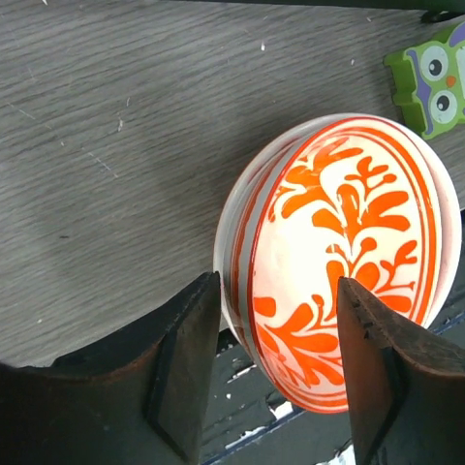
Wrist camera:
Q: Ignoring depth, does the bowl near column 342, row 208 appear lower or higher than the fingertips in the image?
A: The bowl near column 342, row 208 is higher in the image.
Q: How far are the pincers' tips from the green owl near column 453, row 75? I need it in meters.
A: It measures 0.157 m.
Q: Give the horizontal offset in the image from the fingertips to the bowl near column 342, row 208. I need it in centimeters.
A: Approximately 2.6 cm right.
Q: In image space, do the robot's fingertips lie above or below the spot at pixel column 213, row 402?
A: The robot's fingertips appear above the spot at pixel column 213, row 402 in the shot.
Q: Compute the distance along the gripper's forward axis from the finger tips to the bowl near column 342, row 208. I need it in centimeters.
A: The bowl near column 342, row 208: 3.6 cm.
